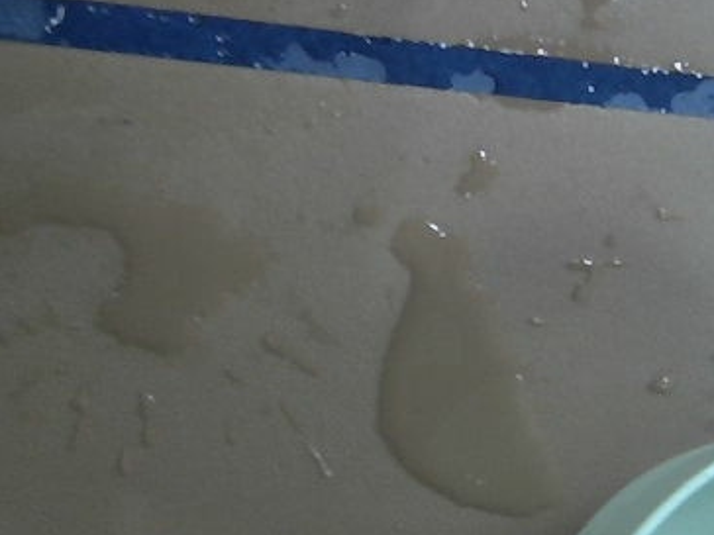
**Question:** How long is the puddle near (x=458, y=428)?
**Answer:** 2.5 inches.

